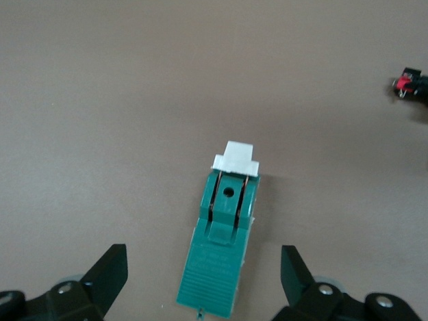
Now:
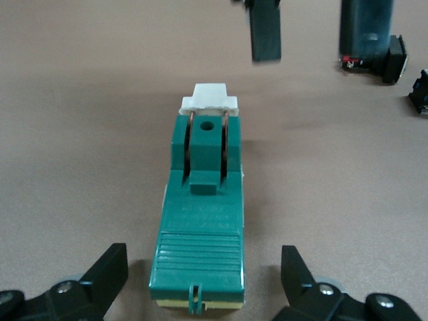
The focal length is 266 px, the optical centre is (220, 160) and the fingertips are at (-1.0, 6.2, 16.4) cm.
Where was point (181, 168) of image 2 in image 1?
[206, 218]
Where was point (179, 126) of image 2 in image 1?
[209, 185]
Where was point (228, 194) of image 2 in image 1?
[234, 247]
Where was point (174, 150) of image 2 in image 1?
[202, 210]
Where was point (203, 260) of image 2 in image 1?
[209, 293]
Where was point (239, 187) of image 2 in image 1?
[243, 244]
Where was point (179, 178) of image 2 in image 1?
[204, 225]
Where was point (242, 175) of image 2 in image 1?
[248, 232]
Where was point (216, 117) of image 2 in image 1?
[238, 180]
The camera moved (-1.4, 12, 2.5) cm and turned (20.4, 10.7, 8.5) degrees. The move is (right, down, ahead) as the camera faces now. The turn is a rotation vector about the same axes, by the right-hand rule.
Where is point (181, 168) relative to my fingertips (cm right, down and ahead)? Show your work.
Match in image 1: (206, 218)
Lens distortion: small
Without the rotation = (206, 218) rotated by (-20.4, -10.7, -8.5) degrees = (167, 340)
Disparity in y = 340 − 168 = 172 px
Pixels from centre = 340 − 160 = 180 px
Depth = (focal length × move down − pixels from centre × move ahead) / disparity = (266 × 12 − 180 × 2.5) / 172 = (3192 − 450) / 172 = 2742 / 172 = 15.9 cm
Right of the camera = (x − centre x) × depth / focal length = (181 − 220) × 15.9 / 266 = -2.3 cm
Down from the camera = (y − centre y) × depth / focal length = (168 − 160) × 15.9 / 266 = 0.5 cm
Offset = (right, down, depth) − fingertips = (-2.3, 0.5, 15.9) − (-1.0, 6.2, 16.4) = (-1.3, -5.7, -0.5) cm
Between the fingers? no
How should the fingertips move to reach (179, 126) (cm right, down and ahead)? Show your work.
Match in image 1: (209, 185)
Lens distortion: small
Without the rotation = (209, 185) rotated by (-20.4, -10.7, -8.5) degrees = (166, 296)
Disparity in y = 296 − 126 = 170 px
Pixels from centre = 296 − 160 = 136 px
Depth = (focal length × move down − pixels from centre × move ahead) / disparity = (266 × 12 − 136 × 2.5) / 170 = (3192 − 340) / 170 = 2852 / 170 = 16.8 cm
Right of the camera = (x − centre x) × depth / focal length = (179 − 220) × 16.8 / 266 = -2.6 cm
Down from the camera = (y − centre y) × depth / focal length = (126 − 160) × 16.8 / 266 = -2.1 cm
Offset = (right, down, depth) − fingertips = (-2.6, -2.1, 16.8) − (-1.0, 6.2, 16.4) = (-1.6, -8.3, 0.4) cm
Between the fingers? no
